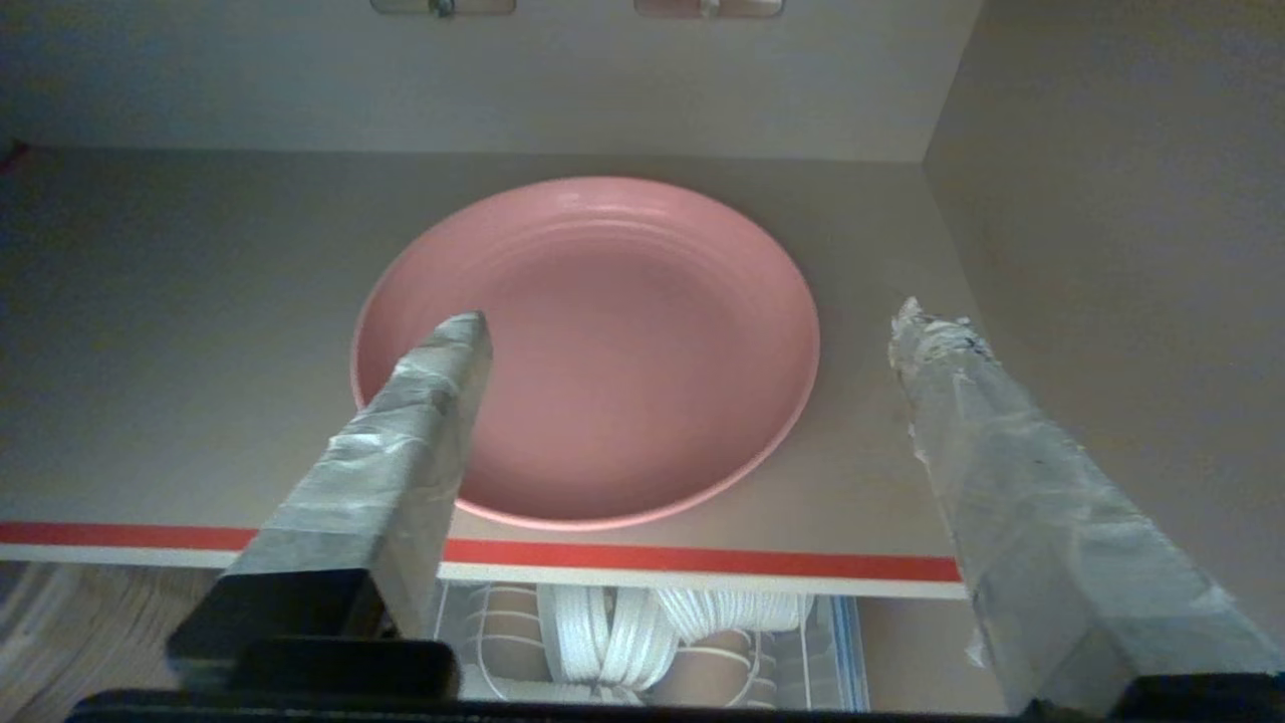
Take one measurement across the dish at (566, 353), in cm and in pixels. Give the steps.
Physical size ≈ 20.1 cm
Edges: (352, 353), (818, 353)
Size in pixels = 818 - 352 = 466 px
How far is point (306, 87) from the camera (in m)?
0.377
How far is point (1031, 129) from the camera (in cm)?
27.4
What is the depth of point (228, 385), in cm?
31.3
